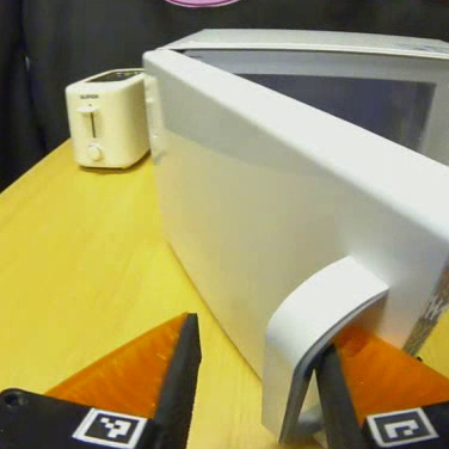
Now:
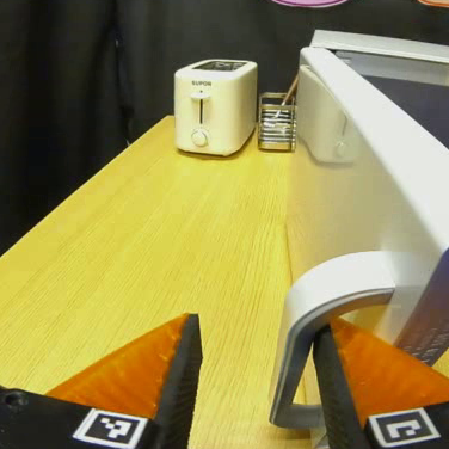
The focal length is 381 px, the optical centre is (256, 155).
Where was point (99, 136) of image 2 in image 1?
[17, 157]
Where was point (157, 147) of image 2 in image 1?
[59, 164]
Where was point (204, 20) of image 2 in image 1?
[111, 30]
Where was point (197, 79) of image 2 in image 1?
[85, 92]
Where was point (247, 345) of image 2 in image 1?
hidden
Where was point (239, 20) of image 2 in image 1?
[144, 27]
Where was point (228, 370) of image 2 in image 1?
hidden
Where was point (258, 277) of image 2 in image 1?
[124, 295]
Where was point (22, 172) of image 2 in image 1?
out of view
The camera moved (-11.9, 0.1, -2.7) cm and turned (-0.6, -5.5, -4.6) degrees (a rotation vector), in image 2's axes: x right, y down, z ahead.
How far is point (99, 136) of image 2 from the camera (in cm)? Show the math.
Match in image 1: (17, 157)
Lens distortion: too large to triangulate
Depth ≈ 91.2 cm
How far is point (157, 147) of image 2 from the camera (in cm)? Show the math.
Match in image 1: (59, 164)
Lens distortion: too large to triangulate
Depth ≈ 74.7 cm
